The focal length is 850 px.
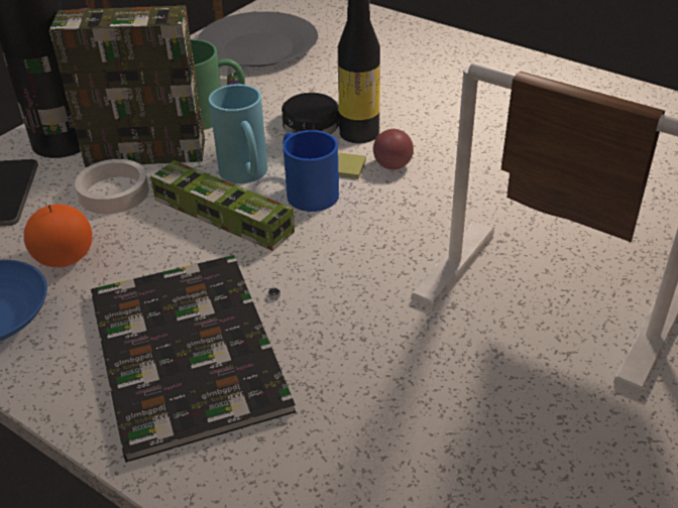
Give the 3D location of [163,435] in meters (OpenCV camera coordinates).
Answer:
(-0.169, 0.176, 0.822)

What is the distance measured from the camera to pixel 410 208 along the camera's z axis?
1.112 meters

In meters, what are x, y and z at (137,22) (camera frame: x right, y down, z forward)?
(-0.254, -0.293, 1.077)

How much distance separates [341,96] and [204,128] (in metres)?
0.219

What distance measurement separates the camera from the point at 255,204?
1.059 metres

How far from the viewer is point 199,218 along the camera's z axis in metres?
1.100

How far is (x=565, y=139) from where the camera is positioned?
2.691 feet

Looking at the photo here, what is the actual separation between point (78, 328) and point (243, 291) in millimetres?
188

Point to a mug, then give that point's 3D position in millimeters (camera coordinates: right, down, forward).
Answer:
(238, 133), at (-131, -158, 1111)

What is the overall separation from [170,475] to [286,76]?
2.557 ft

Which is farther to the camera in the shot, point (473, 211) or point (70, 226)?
point (473, 211)

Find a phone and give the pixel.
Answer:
(1, 194)

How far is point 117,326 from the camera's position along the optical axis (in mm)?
939

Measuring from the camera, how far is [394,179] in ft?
3.812

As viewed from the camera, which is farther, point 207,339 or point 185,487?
point 207,339

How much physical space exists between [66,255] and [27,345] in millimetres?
119

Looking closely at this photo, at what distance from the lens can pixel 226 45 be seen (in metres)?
1.472

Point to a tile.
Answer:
(350, 165)

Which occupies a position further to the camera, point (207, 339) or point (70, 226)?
point (70, 226)

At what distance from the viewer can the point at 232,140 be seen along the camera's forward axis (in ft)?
3.667
